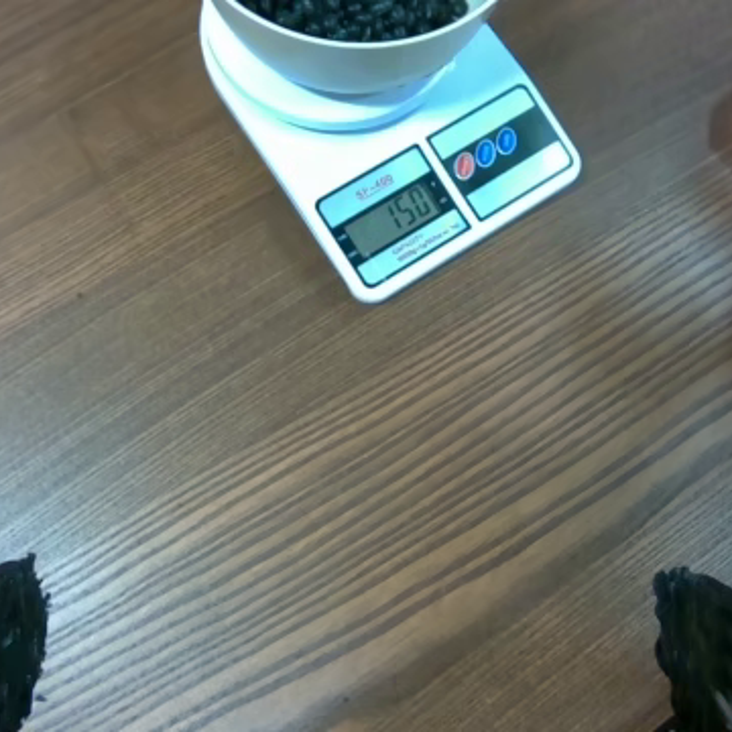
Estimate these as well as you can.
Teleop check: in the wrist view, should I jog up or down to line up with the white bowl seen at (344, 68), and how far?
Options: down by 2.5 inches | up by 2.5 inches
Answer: up by 2.5 inches
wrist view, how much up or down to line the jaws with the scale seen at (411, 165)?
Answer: up by 0.5 inches
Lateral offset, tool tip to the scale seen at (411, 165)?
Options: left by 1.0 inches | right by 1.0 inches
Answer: right by 1.0 inches
